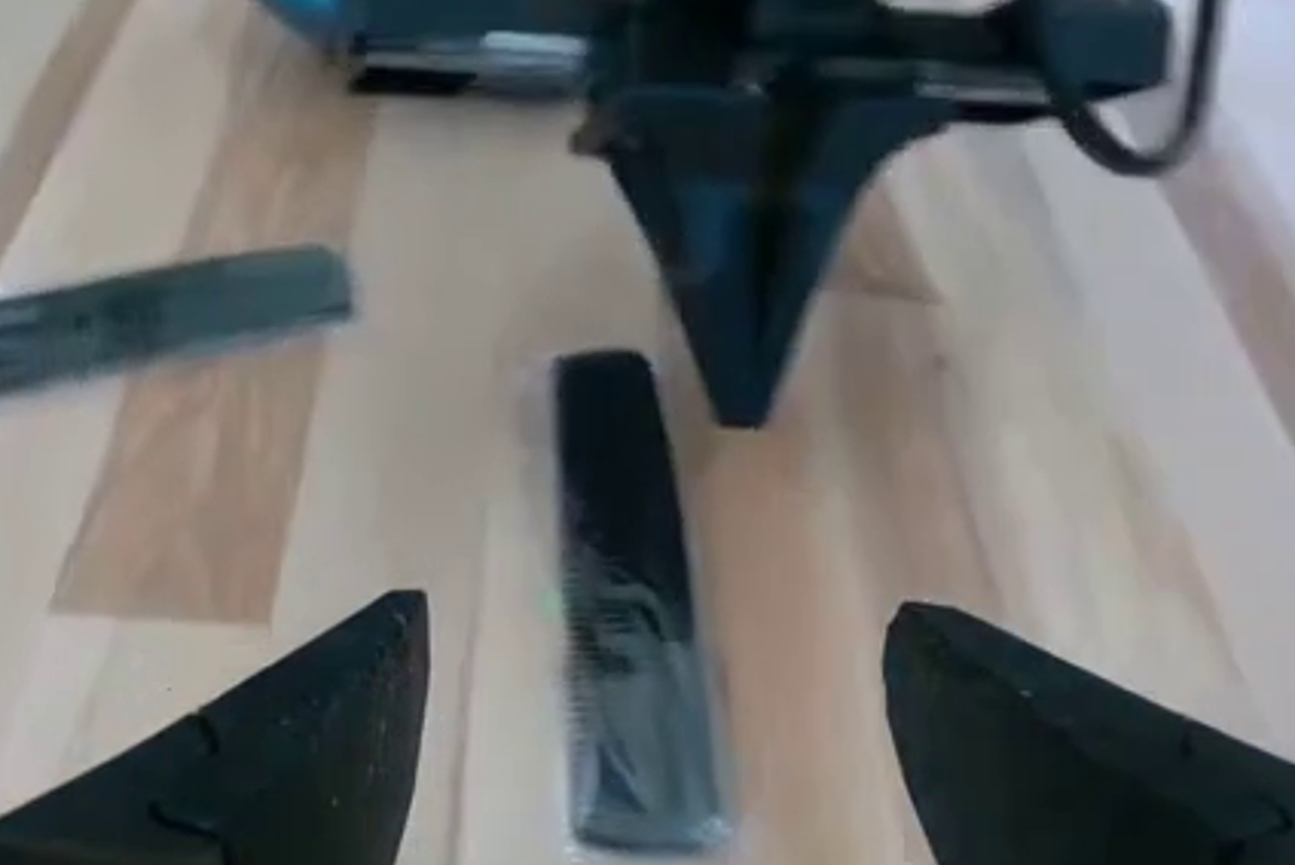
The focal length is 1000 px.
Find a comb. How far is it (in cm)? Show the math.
Pixel: (636, 597)
Edge pixels: (563, 605), (691, 600)
Size in the image = √((691 − 563)² + (605 − 600)²) = 128 px
Real size ≈ 2.8 cm
Distance = focal length × real size / size in the image = 1000 × 2.8 / 128 = 21.9 cm
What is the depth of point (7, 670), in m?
0.20
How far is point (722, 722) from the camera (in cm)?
20.8
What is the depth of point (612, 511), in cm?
23.2
